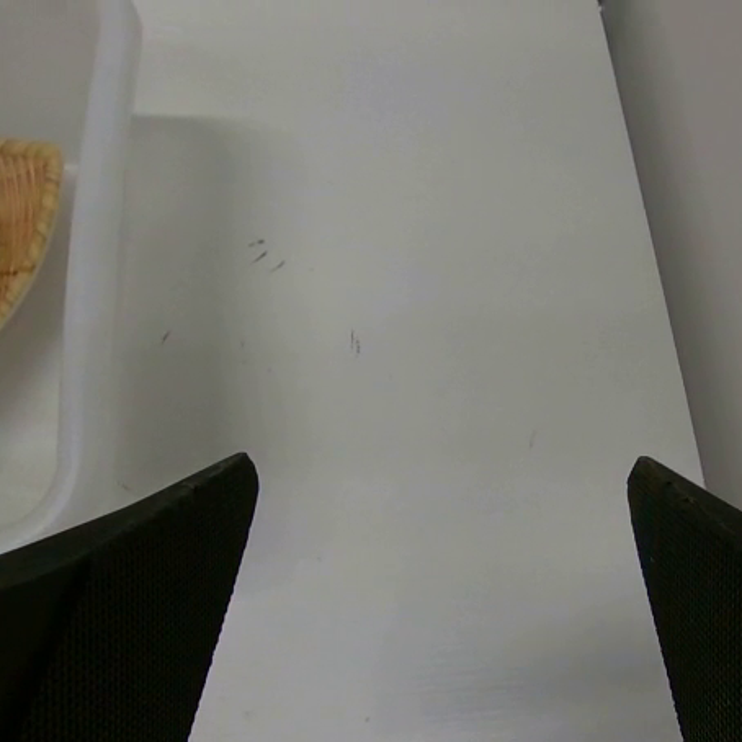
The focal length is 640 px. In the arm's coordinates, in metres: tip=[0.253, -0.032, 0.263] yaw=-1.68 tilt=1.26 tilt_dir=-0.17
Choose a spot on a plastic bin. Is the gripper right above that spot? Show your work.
Plastic bin: at (23, 69)
Where the gripper would land: (386, 574)
Gap right in the image ≈ -0.233 m
Gap up in the image ≈ 0.279 m
Image right, in the arm's axes = (cos(yaw), sin(yaw)) = (cos(-1.68), sin(-1.68)) = (-0.109, -0.994)
Image up, in the arm's axes = (-sin(yaw), cos(yaw)) = (0.994, -0.109)
Move = gap right * image right + gap up * image up = -0.233 * (-0.109, -0.994) + 0.279 * (0.994, -0.109) = (0.303, 0.201) m
Goal = tip + move = (0.253, -0.032) + (0.303, 0.201) = (0.556, 0.169) m
Length of the move = sqrt(0.303^2 + 0.201^2) = 0.364 m
Lined up (within 0.02 m)? 0.364 >= 0.02, so no
